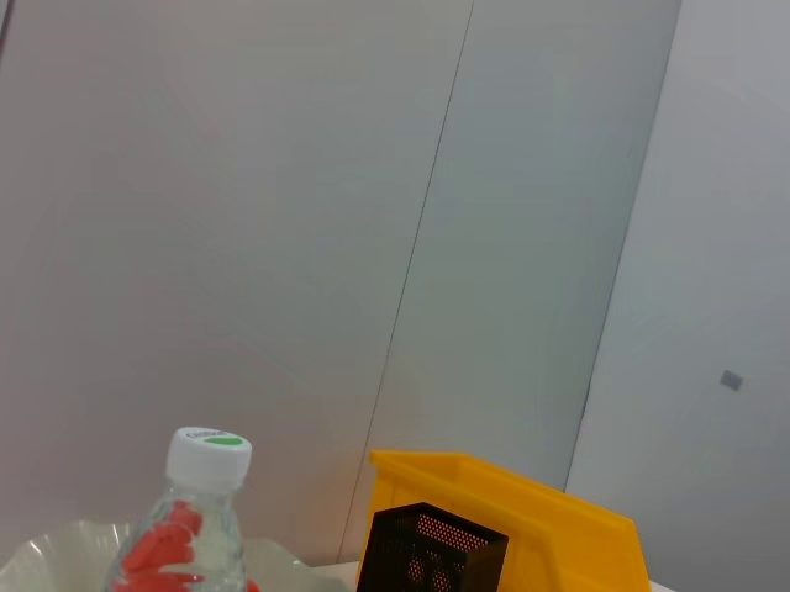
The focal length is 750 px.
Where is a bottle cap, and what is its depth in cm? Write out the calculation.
Location: (206, 459)
Edge pixels: (169, 450), (246, 470)
Apparent span = √((246 - 169)² + (470 - 450)²) = 80 px
Physical span ≈ 3.1 cm
Depth = focal length × physical span / apparent span = 750 × 3.1 / 80 = 29.1 cm
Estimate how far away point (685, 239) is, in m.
1.069
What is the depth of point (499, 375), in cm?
88.3
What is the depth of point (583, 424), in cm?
106.5
